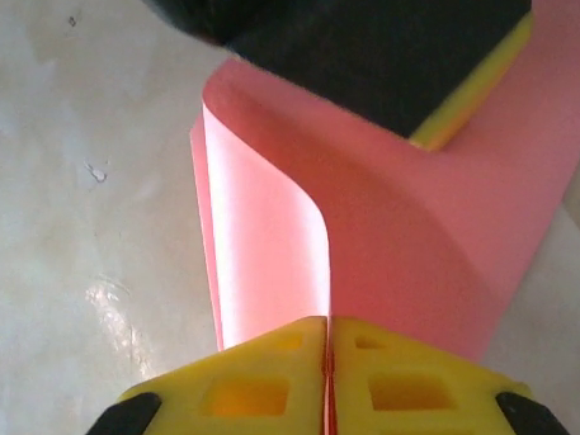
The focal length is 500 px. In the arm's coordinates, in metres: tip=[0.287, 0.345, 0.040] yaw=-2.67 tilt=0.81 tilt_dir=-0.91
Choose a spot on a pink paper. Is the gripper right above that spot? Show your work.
Pink paper: at (329, 217)
Going straight down, the gripper lands at: (353, 340)
Offset right in the picture: about -0.005 m
Offset up in the picture: about 0.030 m
Picture right, in the arm's axes = (cos(yaw), sin(yaw)) = (cos(-2.67), sin(-2.67)) = (-0.891, -0.454)
Picture up, in the arm's axes = (-sin(yaw), cos(yaw)) = (0.454, -0.891)
Move = offset right * picture right + offset up * picture up = -0.005 * (-0.891, -0.454) + 0.030 * (0.454, -0.891) = (0.018, -0.024) m
Goal = tip + move = (0.287, 0.345) + (0.018, -0.024) = (0.305, 0.321) m
Distance to move = sqrt(0.018^2 + (-0.024)^2) = 0.030 m
Lined up (within 0.02 m)? 0.030 >= 0.02, so no
